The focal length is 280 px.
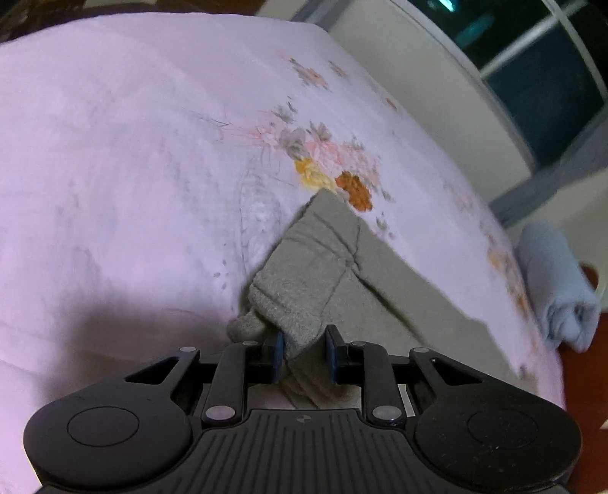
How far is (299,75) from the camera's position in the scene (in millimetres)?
426

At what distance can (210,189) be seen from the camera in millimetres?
188

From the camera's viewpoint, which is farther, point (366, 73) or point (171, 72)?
point (366, 73)

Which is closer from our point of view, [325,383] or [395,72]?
[325,383]

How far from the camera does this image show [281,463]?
0.046 m

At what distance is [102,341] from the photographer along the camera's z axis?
4.05 inches

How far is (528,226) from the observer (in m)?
1.154

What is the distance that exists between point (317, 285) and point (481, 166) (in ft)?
6.092

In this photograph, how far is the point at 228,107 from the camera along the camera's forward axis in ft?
0.820

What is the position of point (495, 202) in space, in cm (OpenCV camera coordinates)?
(132.3, -42.1, 160.1)

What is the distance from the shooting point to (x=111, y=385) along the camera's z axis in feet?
0.201

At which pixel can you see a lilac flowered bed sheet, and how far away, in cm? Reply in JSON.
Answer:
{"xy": [133, 171], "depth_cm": 15.1}

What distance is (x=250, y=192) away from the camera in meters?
0.214

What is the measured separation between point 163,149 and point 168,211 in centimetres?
5.5

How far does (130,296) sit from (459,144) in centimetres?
184.4

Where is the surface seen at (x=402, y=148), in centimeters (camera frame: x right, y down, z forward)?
(22.6, -26.1, 57.9)

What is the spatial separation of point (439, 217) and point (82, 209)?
0.536 metres

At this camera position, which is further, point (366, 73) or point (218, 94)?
point (366, 73)

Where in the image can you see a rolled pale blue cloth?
(559, 288)
